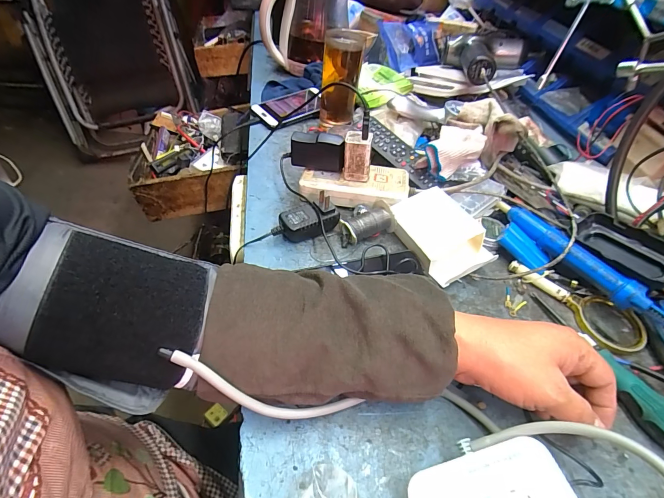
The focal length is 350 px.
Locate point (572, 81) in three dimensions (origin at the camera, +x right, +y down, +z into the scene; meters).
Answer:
(0.509, -0.355, 0.740)

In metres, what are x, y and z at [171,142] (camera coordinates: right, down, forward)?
(-0.402, -0.266, 0.874)

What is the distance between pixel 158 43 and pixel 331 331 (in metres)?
1.799

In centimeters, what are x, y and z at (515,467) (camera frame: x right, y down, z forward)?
(12.6, 15.0, 24.0)

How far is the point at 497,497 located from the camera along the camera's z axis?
232 mm

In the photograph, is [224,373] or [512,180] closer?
[224,373]

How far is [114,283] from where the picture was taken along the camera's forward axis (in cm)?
23.7

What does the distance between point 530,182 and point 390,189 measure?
0.245 m

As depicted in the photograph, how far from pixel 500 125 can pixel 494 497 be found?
459 millimetres

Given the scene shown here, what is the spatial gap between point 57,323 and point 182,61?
1.742 metres

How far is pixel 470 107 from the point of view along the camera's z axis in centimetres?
53.8

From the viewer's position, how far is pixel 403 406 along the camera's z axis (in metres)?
0.312

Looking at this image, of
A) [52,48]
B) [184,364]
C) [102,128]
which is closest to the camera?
[184,364]

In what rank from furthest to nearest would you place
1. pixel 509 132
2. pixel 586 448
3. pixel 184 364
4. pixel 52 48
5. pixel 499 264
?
pixel 52 48, pixel 509 132, pixel 499 264, pixel 586 448, pixel 184 364

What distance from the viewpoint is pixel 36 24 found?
1.474 meters

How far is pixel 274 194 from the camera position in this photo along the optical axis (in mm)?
503

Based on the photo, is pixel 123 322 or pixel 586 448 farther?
pixel 586 448

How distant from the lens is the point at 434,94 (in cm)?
68.9

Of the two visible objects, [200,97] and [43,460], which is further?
[200,97]

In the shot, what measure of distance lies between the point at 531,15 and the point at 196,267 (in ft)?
3.198

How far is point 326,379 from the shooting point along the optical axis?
264 mm

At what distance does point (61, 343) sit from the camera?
0.735 ft

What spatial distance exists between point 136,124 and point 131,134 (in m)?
0.066
